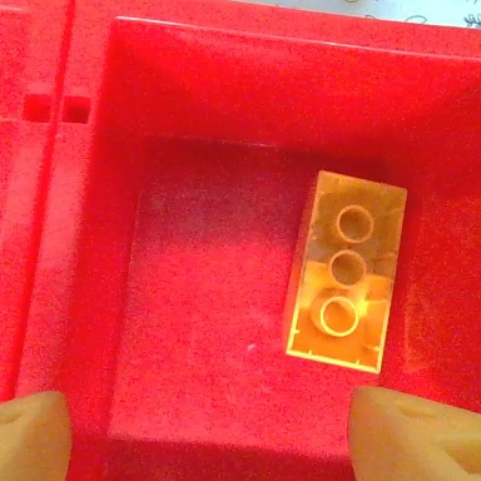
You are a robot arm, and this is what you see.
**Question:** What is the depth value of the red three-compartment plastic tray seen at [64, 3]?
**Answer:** Approximately 12.3 centimetres

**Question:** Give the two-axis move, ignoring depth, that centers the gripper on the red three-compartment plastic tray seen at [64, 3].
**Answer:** Left 3.6 centimetres and up 7.1 centimetres

